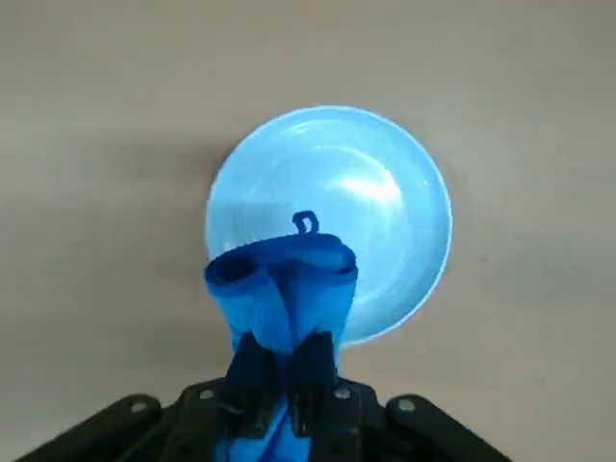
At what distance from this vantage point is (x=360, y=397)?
9.8cm

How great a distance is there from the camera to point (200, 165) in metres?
0.318

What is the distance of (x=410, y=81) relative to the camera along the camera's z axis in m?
0.304

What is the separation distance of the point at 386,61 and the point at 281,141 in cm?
10.8

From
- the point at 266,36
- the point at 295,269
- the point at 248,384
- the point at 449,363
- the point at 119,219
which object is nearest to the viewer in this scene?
the point at 248,384

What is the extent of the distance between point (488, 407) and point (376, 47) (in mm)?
345

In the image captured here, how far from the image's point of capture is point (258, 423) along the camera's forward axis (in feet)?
0.344

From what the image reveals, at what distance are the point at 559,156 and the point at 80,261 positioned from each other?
430mm

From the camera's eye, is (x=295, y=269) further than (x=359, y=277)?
No

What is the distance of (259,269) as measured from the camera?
14.3 cm

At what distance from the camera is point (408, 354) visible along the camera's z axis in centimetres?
34.8

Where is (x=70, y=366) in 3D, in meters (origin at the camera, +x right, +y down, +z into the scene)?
(-0.229, 0.125, 0.352)

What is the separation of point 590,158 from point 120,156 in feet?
1.312

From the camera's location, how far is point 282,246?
151 millimetres

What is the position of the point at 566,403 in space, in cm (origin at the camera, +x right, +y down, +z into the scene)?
(24.7, 16.3, 35.6)

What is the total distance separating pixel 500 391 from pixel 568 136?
24.0 centimetres

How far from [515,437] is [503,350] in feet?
0.311

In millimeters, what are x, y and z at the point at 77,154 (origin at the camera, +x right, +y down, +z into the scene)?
(-200, -69, 316)

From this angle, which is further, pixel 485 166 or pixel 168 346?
pixel 168 346

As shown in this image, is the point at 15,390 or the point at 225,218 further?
the point at 15,390

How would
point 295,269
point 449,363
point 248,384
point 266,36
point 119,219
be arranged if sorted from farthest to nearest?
point 449,363, point 119,219, point 266,36, point 295,269, point 248,384

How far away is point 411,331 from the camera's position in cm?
34.4

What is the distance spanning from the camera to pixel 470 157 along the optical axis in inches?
12.41
